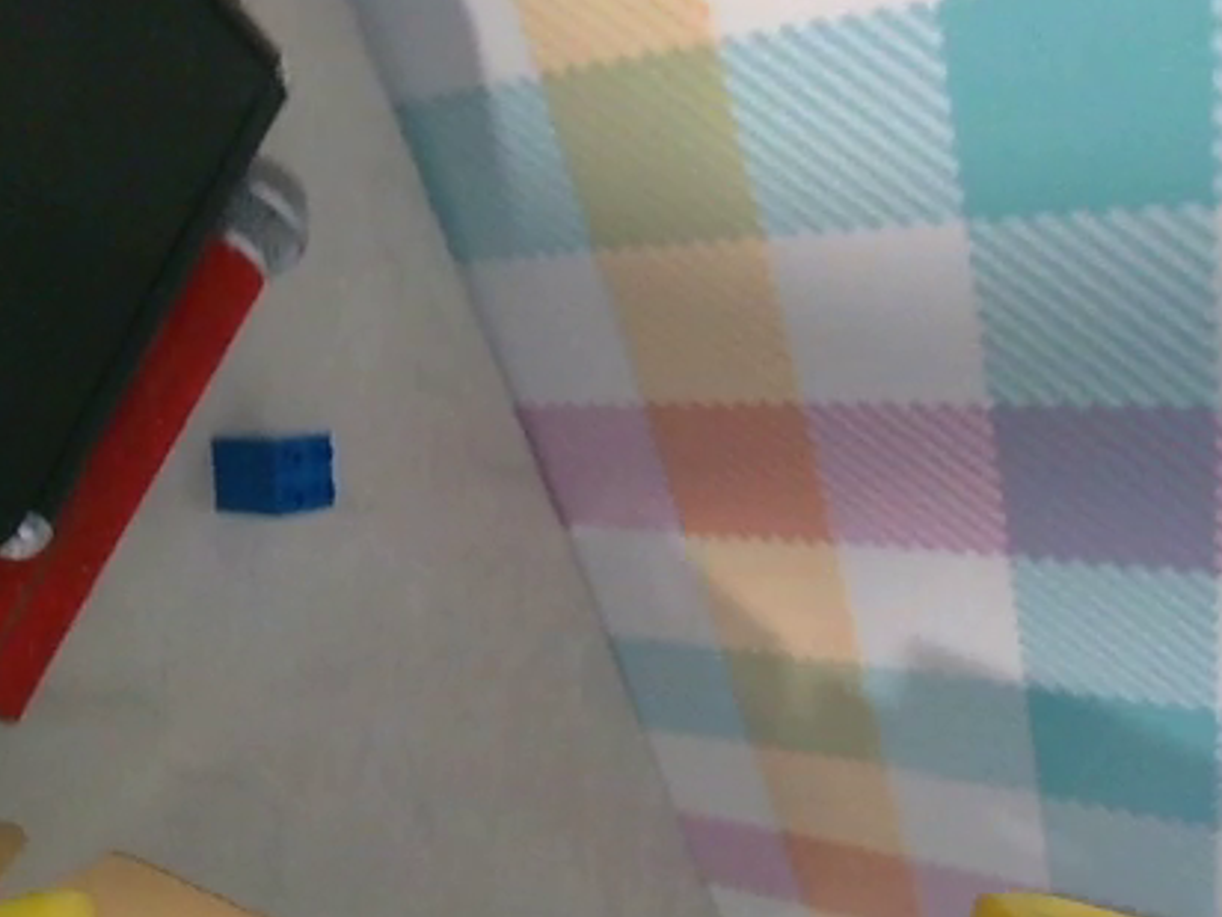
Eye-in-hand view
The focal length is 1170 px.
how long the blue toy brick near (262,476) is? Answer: around 4.8 centimetres
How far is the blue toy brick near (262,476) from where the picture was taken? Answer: around 47.0 centimetres
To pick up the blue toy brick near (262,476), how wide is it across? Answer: around 3.2 centimetres
